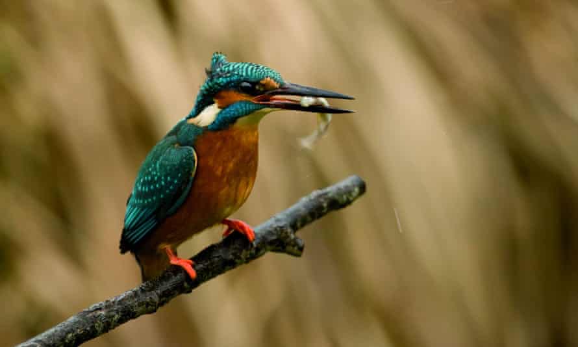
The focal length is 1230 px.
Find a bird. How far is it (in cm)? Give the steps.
Location: (207, 163)
Edges: (137, 262), (275, 71)
Span in pixels = √((275 − 137)² + (262 − 71)²) = 236 px
True span ≈ 11.8 cm
Depth = focal length × true span ÷ span in pixels = 1230 × 11.8 ÷ 236 = 61.5 cm
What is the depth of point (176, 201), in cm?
63.0
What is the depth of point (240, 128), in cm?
60.1
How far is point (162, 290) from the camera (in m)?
0.620
